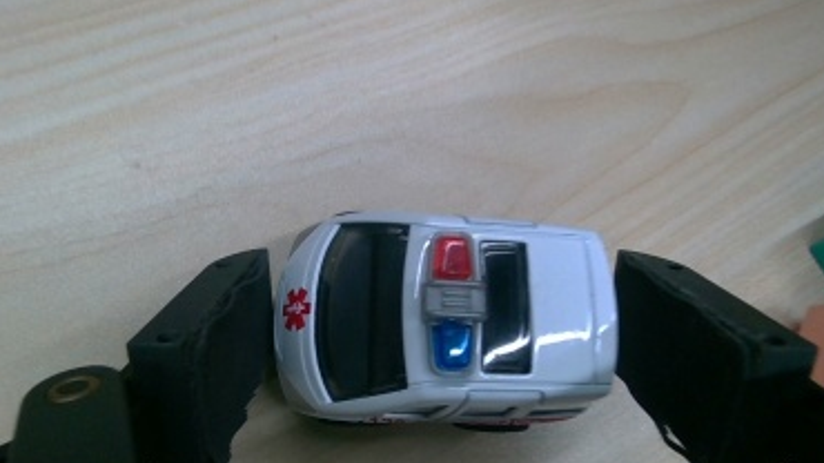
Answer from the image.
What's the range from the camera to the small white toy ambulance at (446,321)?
around 7cm
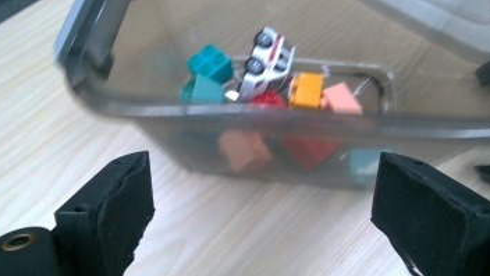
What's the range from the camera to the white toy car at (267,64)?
around 25cm
